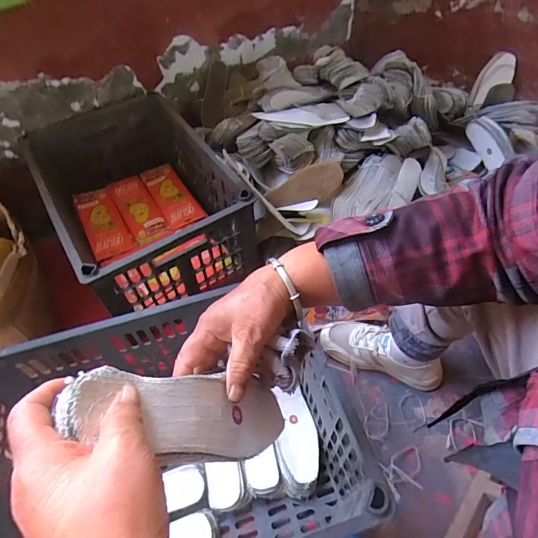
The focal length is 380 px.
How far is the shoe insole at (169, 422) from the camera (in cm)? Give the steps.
Edge pixels: (52, 411), (284, 425)
Actual span ≈ 17.9 cm
Span in the image = √((284 - 52)² + (425 - 411)²) = 232 px
Depth = focal length · actual span / span in the image = 380 · 17.9 / 232 = 29.3 cm
